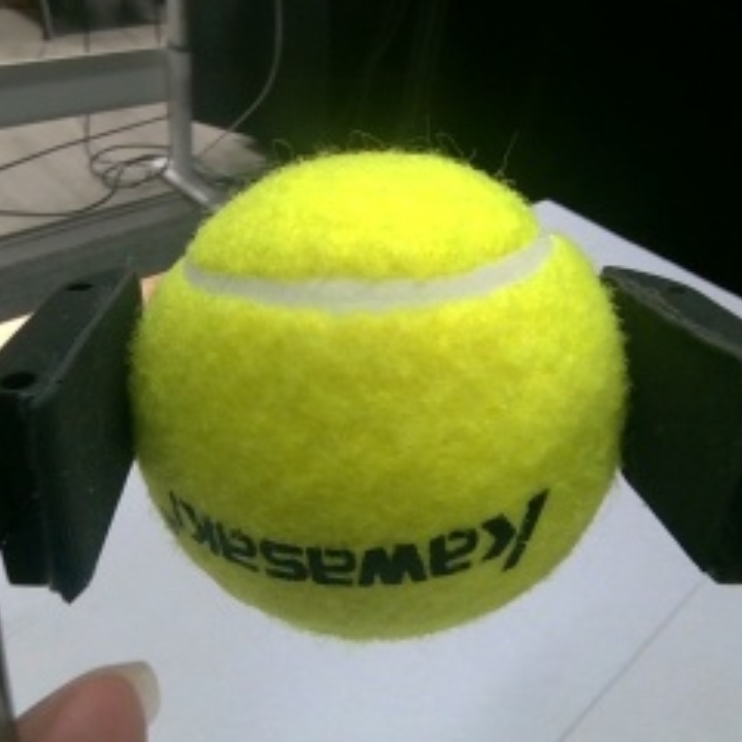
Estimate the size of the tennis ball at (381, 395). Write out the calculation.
Physical size ~ 6.9 cm
Edges: (134, 395), (622, 395)
Apparent size = 622 - 134 = 488 px
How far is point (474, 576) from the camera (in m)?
0.088
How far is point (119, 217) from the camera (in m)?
1.894
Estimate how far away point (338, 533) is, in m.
0.082
